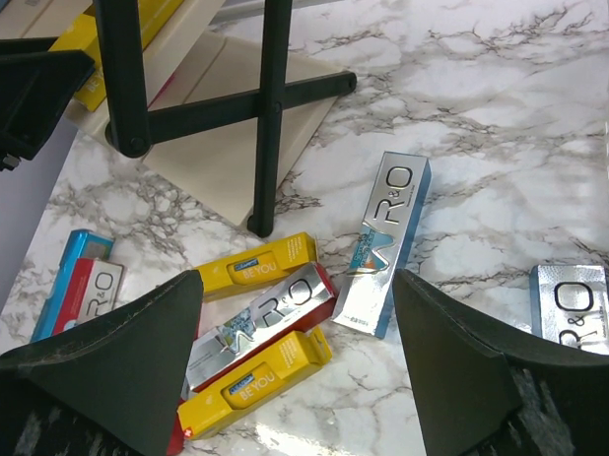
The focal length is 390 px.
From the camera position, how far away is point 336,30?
1.824ft

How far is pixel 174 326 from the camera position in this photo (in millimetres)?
120

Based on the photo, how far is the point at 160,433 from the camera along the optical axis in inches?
4.25

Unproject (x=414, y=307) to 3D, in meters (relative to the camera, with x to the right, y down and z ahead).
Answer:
(0.034, 0.025, 0.118)

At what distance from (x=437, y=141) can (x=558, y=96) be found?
0.417ft

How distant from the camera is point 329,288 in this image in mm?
386

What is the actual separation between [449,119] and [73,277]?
0.530 metres

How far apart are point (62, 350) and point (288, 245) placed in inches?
13.89

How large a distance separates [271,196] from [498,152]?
0.250m

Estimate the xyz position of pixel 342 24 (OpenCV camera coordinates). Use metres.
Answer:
(0.055, -0.295, 0.555)

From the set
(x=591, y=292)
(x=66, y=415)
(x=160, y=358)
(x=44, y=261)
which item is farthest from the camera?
(x=44, y=261)

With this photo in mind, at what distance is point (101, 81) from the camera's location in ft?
0.979

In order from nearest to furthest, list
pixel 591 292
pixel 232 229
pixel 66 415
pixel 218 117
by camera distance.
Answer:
pixel 66 415 → pixel 591 292 → pixel 218 117 → pixel 232 229

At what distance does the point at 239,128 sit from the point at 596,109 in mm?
408

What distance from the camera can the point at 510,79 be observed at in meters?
0.421

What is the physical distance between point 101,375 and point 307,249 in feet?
1.125

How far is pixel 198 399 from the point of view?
411mm

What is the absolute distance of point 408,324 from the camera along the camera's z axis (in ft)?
0.413

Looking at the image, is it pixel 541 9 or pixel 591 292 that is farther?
pixel 541 9

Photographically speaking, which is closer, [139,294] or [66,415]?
[66,415]

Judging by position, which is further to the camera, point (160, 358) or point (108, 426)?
point (160, 358)

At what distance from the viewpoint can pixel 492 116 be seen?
416 millimetres

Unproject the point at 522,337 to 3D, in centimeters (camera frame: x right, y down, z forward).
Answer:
(4.7, 2.3, 8.1)
